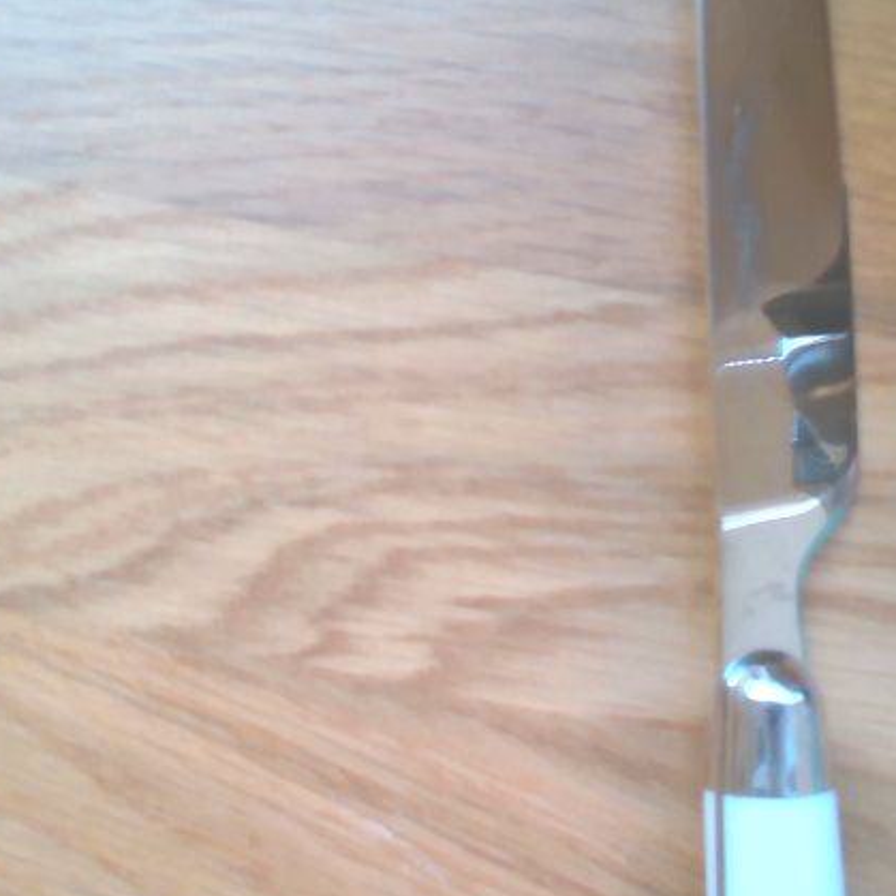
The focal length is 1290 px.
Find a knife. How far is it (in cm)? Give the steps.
Location: (773, 161)
Edges: (718, 441), (857, 439)
Apparent size = √((857 − 718)² + (441 − 439)²) = 139 px
Real size ≈ 1.6 cm
Distance from the camera = focal length × real size / apparent size = 1290 × 1.6 / 139 = 14.8 cm
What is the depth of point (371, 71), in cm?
15.9
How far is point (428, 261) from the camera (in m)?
0.16
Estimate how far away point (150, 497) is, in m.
0.16
